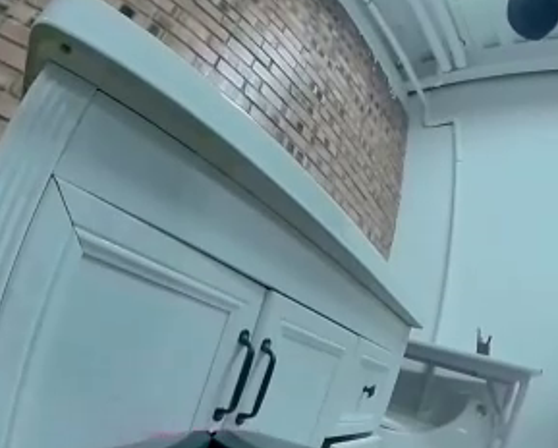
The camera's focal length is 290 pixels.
Relative to the camera, the surface at (14,219) sits at a depth of 0.163 m.
In this image, the depth of the surface at (176,323) is roughly 0.275 m.
Of the surface at (163,93) and the surface at (298,56), the camera is farther from the surface at (298,56).
The z-distance from the camera to the surface at (427,192) is 1.982 m.
Taking depth into account, the surface at (14,219) and the surface at (298,56) are 1.336 m apart.
The depth gap between the surface at (78,275) and the farther surface at (470,230) is 1.523 m.
